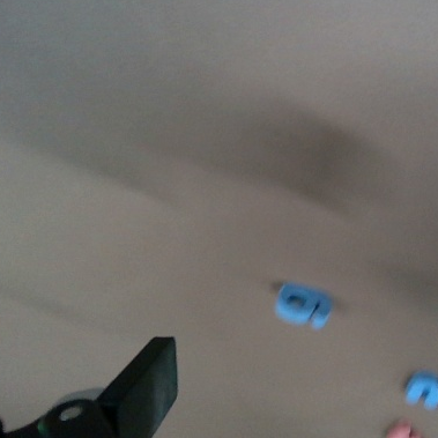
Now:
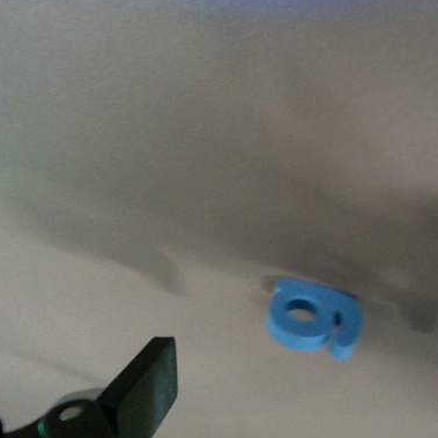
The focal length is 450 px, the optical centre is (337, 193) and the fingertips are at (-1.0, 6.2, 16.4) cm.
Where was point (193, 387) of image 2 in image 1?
[198, 356]
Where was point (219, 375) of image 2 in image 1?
[224, 345]
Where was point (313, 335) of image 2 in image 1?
[302, 315]
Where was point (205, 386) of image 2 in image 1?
[209, 355]
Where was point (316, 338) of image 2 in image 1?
[303, 316]
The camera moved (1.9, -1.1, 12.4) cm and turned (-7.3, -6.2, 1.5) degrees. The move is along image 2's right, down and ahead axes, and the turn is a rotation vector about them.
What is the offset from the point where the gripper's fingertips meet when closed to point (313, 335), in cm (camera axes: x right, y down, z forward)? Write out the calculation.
In image 1: (302, 315)
Lens distortion: small
With the camera's turn undone = (302, 315) rotated by (7.3, 6.2, -1.5) degrees = (353, 255)
Parallax in y = 255 - 335 = -80 px
Pixels from centre = 255 - 193 = 62 px
Depth = (focal length * move down - pixels from centre * move ahead) / parallax = (450 * (-1.1) - 62 * 12.4) / (-80) = (-495 - 768.8) / (-80) = -1263.8 / (-80) = 15.8 cm
Right of the camera = (x - centre x) * depth / focal length = (313 - 337) * 15.8 / 450 = -0.8 cm
Down from the camera = (y - centre y) * depth / focal length = (335 - 193) * 15.8 / 450 = 5.0 cm
From the fingertips = (right, down, depth) - fingertips = (-0.8, 5.0, 15.8) - (-1.0, 6.2, 16.4) = (0.2, -1.2, -0.6) cm
Is that point where the fingertips would close? maybe
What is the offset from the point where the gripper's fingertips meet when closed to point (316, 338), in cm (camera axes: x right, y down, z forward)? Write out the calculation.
In image 1: (303, 316)
Lens distortion: small
With the camera's turn undone = (303, 316) rotated by (7.3, 6.2, -1.5) degrees = (354, 256)
Parallax in y = 256 - 338 = -82 px
Pixels from centre = 256 - 193 = 63 px
Depth = (focal length * move down - pixels from centre * move ahead) / parallax = (450 * (-1.1) - 63 * 12.4) / (-82) = (-495 - 781.2) / (-82) = -1276.2 / (-82) = 15.6 cm
Right of the camera = (x - centre x) * depth / focal length = (316 - 337) * 15.6 / 450 = -0.7 cm
Down from the camera = (y - centre y) * depth / focal length = (338 - 193) * 15.6 / 450 = 5.0 cm
From the fingertips = (right, down, depth) - fingertips = (-0.7, 5.0, 15.6) - (-1.0, 6.2, 16.4) = (0.3, -1.2, -0.8) cm
Is that point where the fingertips would close? maybe
